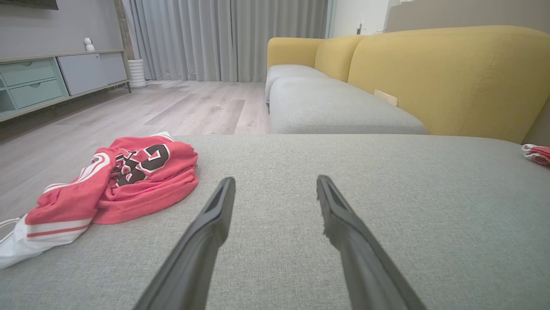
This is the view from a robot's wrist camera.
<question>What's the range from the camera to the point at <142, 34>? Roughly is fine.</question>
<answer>about 330cm</answer>
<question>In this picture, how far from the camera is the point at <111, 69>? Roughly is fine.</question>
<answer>about 229cm</answer>
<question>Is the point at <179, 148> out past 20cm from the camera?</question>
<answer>yes</answer>
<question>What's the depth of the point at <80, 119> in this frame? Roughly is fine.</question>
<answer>about 175cm</answer>
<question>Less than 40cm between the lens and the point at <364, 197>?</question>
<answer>yes</answer>
